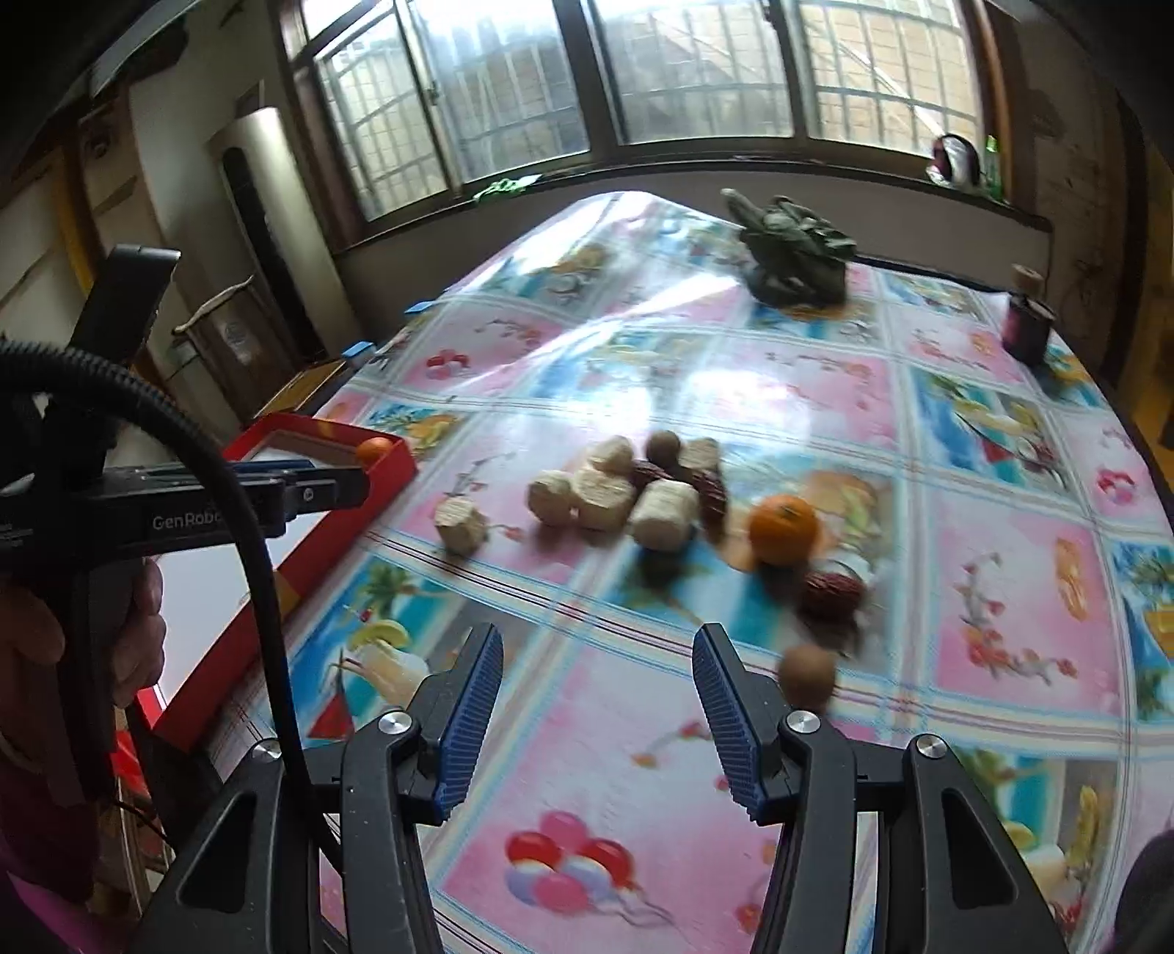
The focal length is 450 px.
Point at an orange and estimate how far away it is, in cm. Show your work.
Pixel: (784, 525)
Endpoints: (783, 494), (783, 566)
Apparent span = 566 - 494 = 72 px
True span ~ 3.1 cm
Distance = focal length * true span / apparent span = 450 * 3.1 / 72 = 19.4 cm
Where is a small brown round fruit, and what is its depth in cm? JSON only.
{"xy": [805, 667], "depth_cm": 14.3}
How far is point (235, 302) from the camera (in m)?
1.205
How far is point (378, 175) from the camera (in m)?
1.489
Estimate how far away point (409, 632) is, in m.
0.211
